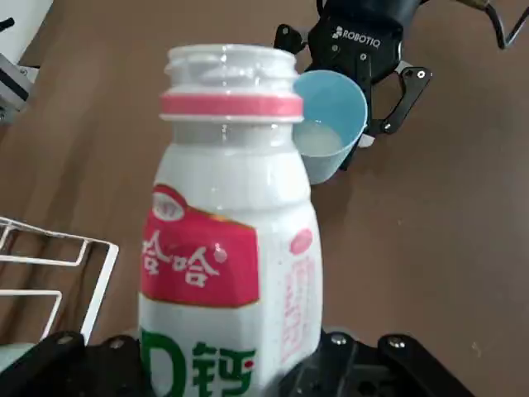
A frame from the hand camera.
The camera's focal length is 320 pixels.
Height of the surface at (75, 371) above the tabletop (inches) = 7.5
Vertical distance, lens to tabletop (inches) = 11.6
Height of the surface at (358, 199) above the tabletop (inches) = 0.0
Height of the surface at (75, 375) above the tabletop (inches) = 7.6
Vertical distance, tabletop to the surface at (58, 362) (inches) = 7.6
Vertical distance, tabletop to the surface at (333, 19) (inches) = 3.2
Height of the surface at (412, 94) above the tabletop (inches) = 2.6
